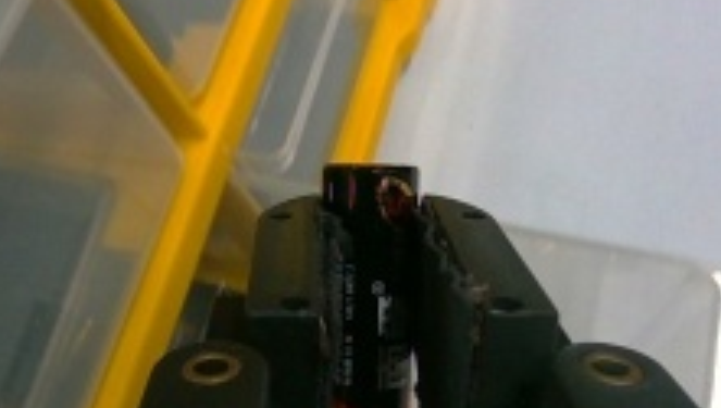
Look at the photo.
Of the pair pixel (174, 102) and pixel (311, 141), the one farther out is pixel (311, 141).
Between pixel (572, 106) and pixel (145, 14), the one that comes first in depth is pixel (145, 14).
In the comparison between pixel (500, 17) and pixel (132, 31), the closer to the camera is pixel (132, 31).
